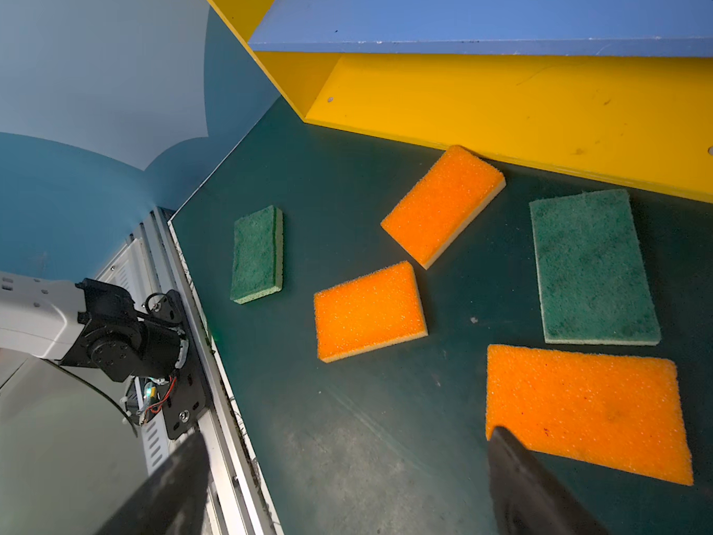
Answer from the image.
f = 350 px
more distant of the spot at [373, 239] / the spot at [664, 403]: the spot at [373, 239]
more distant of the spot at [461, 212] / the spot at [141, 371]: the spot at [141, 371]
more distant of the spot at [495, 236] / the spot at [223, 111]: the spot at [223, 111]
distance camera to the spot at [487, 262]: 13.5 inches
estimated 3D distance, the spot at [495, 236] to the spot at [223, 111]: 21.1 inches
